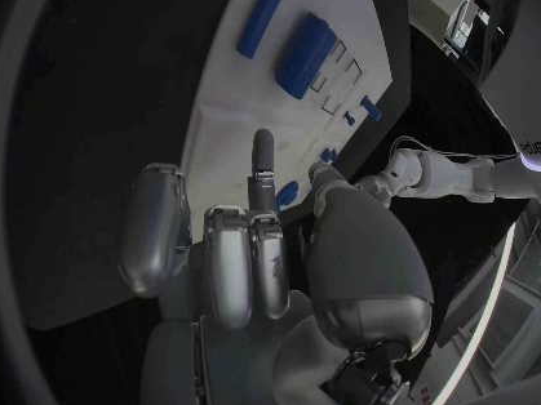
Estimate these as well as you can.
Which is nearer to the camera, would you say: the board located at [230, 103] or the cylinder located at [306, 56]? the cylinder
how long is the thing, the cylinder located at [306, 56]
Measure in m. 0.060 meters
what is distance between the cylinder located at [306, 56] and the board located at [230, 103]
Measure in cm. 7.8 centimeters
